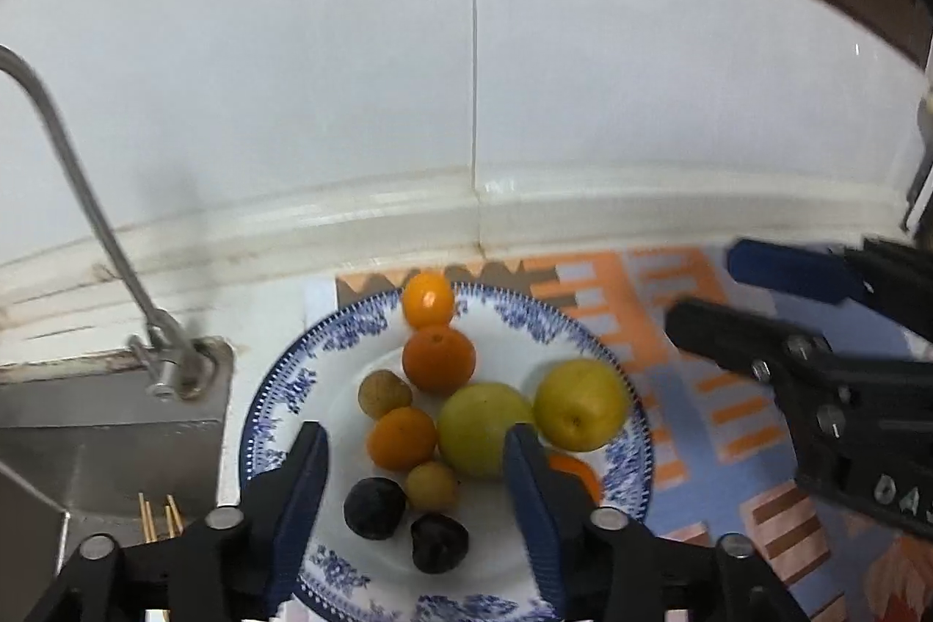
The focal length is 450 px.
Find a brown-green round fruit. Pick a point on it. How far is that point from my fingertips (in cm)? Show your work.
Where the fingertips would meet: at (415, 436), depth ≈ 13.1 cm
Brown-green round fruit: at (382, 391), depth ≈ 22.5 cm
Forward = object depth - fingertip depth = 22.5 - 13.1 = 9.4 cm
Right of the fingertips ≈ -1.7 cm
Down from the fingertips ≈ 0.2 cm
Distance = √(forward² + right² + down²) = √(9.4² + (-1.7)² + 0.2²) = 9.6 cm
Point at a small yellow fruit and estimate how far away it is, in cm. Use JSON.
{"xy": [431, 485], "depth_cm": 19.1}
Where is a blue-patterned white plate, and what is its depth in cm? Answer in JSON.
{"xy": [366, 587], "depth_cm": 17.1}
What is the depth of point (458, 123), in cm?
28.1
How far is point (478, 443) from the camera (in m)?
0.19
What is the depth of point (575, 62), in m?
0.25
